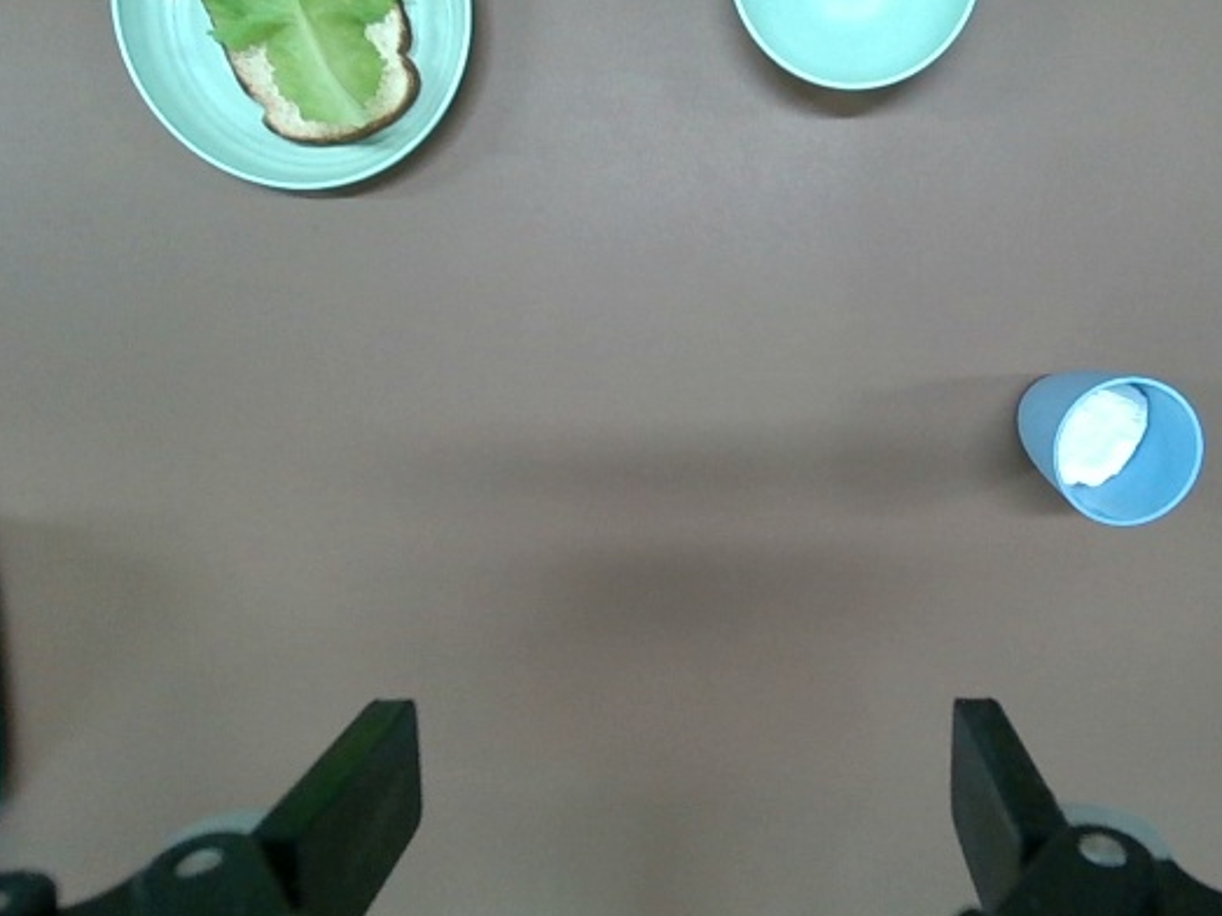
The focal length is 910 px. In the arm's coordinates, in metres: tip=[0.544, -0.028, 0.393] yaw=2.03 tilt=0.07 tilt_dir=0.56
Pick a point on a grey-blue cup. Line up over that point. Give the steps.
Grey-blue cup: pixel (1150, 484)
Spot straight below the gripper: (724, 374)
Offset right in the image ≈ 0.237 m
Offset up in the image ≈ -0.057 m
Image right, in the arm's axes = (cos(yaw), sin(yaw)) = (cos(2.03), sin(2.03)) = (-0.443, 0.896)
Image up, in the arm's axes = (-sin(yaw), cos(yaw)) = (-0.896, -0.443)
Move = offset right × image right + offset up × image up = 0.237 × (-0.443, 0.896) + (-0.057) × (-0.896, -0.443) = (-0.054, 0.238) m
New position = tip + move = (0.544, -0.028) + (-0.054, 0.238) = (0.490, 0.210) m
Distance to move = √((-0.054)² + 0.238²) = 0.244 m
Lined up before moving (within 0.02 m)? 0.244 ≥ 0.02, so no
